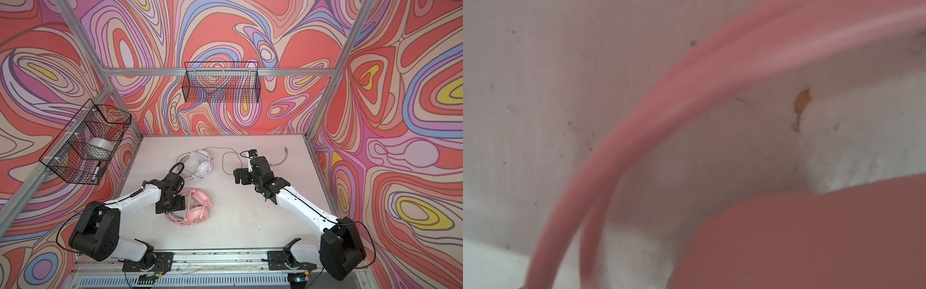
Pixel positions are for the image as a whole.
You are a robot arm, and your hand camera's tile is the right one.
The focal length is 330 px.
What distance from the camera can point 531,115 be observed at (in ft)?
0.297

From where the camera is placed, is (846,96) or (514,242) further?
(514,242)

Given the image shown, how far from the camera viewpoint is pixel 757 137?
9.0cm

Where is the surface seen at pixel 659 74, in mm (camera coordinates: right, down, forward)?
(-9, -17, 84)

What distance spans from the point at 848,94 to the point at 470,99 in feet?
0.334

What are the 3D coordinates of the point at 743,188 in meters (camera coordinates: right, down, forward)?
(0.014, 0.011, 0.096)

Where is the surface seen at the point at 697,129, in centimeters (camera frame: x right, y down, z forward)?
(0.1, -0.4, 9.0)

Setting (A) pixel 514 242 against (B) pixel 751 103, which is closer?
(B) pixel 751 103

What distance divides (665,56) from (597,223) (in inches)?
2.12

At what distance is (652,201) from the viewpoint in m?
0.100

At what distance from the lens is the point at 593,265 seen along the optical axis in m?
0.110

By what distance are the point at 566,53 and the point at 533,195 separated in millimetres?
44

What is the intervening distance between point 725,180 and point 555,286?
7.0 centimetres

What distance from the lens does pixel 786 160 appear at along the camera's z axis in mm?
92

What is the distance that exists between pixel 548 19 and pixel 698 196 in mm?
61

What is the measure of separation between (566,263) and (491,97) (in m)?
0.056

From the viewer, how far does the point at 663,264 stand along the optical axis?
10.8 centimetres

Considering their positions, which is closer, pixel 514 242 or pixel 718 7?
pixel 718 7

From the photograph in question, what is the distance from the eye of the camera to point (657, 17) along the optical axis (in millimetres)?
79

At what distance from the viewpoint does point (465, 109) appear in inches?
3.59

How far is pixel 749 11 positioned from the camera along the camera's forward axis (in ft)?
0.251
